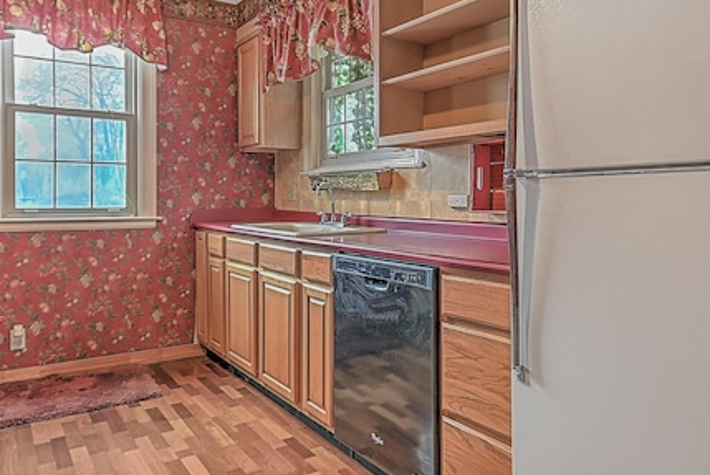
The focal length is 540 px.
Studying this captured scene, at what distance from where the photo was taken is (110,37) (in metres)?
3.20

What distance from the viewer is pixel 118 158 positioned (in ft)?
11.5

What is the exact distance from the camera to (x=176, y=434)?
253cm

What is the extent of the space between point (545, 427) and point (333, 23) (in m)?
2.28

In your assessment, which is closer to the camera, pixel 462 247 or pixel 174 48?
pixel 462 247

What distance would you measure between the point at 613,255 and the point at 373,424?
129cm

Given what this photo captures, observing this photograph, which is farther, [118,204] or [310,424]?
[118,204]

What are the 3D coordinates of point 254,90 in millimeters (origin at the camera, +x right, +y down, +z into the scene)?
(-692, -1010, 3627)

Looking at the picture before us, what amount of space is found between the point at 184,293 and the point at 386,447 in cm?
216

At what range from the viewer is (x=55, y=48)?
3229 millimetres

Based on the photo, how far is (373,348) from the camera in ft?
6.87

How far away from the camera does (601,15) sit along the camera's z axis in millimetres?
1105

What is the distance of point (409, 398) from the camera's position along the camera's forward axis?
1.94 metres

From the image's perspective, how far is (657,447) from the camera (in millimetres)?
1063

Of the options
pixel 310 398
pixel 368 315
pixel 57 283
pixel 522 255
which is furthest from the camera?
pixel 57 283

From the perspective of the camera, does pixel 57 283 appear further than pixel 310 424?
Yes

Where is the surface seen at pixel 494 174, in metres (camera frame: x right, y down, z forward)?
(0.60, -0.27, 2.33)

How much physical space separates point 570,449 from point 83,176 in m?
3.20

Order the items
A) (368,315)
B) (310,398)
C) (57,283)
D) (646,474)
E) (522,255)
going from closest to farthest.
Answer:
(646,474)
(522,255)
(368,315)
(310,398)
(57,283)

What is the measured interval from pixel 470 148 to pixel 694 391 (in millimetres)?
1590

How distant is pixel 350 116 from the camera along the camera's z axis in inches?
130

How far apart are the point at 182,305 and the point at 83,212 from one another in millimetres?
890

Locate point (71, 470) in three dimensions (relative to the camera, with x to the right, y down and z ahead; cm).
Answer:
(-113, 93, 221)
